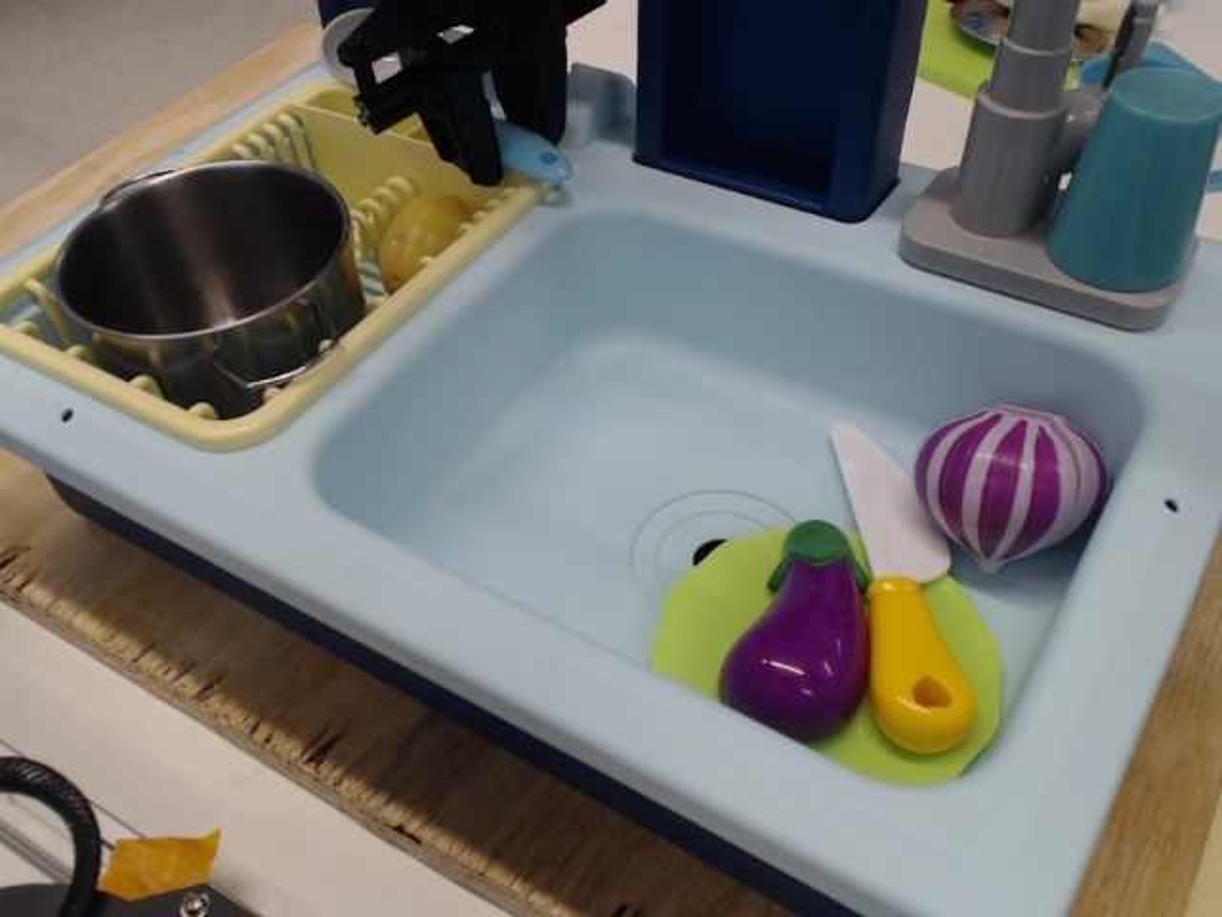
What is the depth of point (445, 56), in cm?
38.0
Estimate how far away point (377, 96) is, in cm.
37.5
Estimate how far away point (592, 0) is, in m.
0.413
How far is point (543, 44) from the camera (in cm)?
39.5
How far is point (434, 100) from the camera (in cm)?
38.7
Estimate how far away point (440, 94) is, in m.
0.382
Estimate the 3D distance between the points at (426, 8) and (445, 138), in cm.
5.3
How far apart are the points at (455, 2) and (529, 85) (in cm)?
5.3
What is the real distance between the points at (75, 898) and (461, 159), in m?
0.258
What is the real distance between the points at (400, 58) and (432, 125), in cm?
3.0
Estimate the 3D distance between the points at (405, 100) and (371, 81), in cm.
1.4
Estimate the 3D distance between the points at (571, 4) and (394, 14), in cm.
6.8
